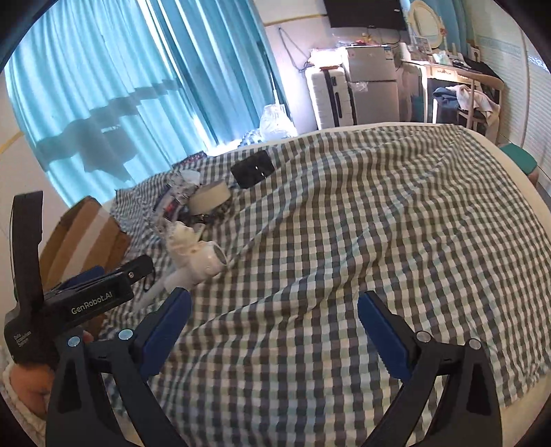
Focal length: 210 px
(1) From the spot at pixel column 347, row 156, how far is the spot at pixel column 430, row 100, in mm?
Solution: Around 1649mm.
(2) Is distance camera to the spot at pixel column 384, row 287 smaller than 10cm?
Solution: No.
